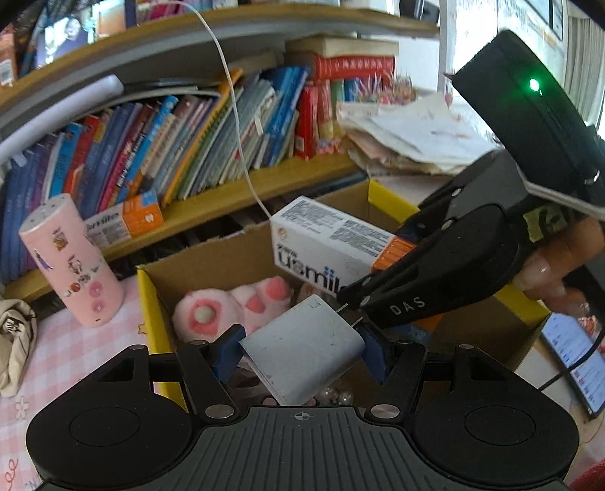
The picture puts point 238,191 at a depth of 448 mm.
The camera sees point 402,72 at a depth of 518 mm.
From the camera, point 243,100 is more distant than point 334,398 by 209 mm.
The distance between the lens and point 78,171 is 311 mm.
